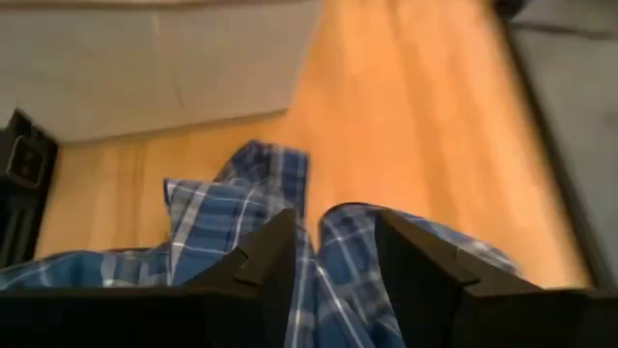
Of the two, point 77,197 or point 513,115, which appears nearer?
point 77,197

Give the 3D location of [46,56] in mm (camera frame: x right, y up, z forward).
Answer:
(-198, 89, 232)

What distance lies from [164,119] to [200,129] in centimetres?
6.2

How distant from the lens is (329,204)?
422mm

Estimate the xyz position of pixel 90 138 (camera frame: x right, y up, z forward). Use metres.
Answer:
(-0.249, 0.041, 0.349)

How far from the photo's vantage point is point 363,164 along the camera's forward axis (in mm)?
458

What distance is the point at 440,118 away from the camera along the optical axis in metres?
0.53

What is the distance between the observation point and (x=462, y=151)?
51.3 centimetres

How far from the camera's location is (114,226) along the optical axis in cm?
34.7

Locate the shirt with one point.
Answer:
(311, 253)

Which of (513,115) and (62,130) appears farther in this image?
(513,115)

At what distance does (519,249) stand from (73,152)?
615 mm

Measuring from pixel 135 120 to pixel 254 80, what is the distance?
13.7 cm

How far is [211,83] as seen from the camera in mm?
317

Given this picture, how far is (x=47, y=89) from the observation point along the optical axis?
262 mm

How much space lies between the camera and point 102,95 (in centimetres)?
28.7

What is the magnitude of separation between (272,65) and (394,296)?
11.32 inches
